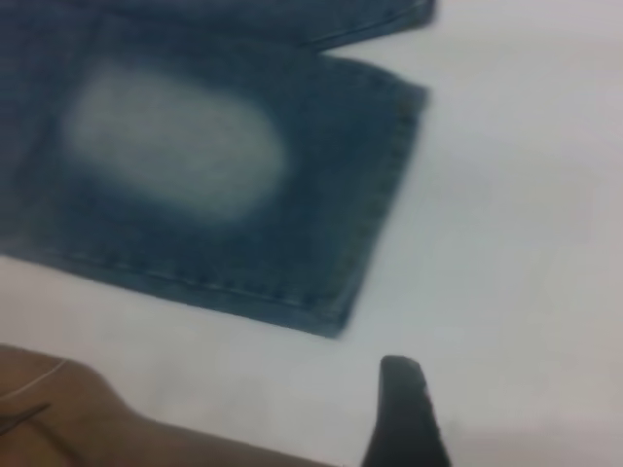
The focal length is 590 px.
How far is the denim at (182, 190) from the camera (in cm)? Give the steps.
True size ≈ 20.9 cm
Edges: (158, 295), (218, 34)
Size in pixels = sqrt((218 - 158)^2 + (295 - 34)^2) = 268 px
Distance = focal length * true size / size in pixels = 590 * 20.9 / 268 = 46.0 cm
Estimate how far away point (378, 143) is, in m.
0.420
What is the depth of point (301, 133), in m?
0.433
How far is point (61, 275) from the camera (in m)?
0.432
